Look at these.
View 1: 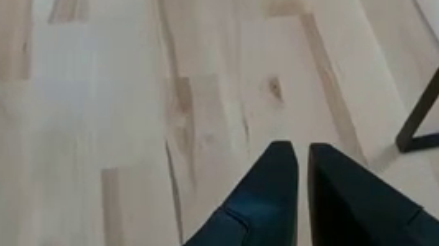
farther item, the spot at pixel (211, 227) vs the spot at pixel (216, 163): spot at pixel (216, 163)
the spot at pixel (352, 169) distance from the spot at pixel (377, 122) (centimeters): 30
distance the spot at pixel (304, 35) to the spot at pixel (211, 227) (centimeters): 36
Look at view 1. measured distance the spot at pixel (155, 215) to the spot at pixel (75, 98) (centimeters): 10
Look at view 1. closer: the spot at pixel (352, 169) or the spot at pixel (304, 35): spot at pixel (352, 169)
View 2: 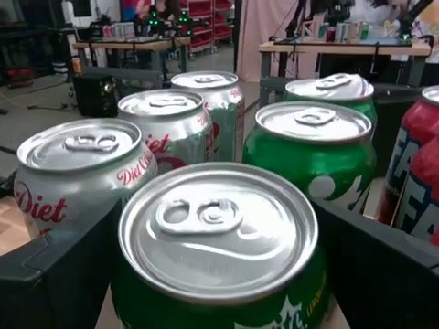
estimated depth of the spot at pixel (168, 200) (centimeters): 9
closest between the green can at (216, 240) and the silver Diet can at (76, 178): green can
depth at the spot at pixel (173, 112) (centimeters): 17
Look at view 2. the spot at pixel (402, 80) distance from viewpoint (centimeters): 239
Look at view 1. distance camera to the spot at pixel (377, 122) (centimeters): 38
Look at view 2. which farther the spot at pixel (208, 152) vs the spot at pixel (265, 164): spot at pixel (208, 152)
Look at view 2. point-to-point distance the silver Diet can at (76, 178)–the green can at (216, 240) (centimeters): 6
